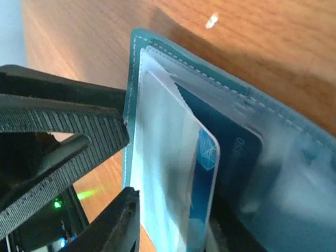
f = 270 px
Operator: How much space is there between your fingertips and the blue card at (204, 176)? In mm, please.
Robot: 26 millimetres
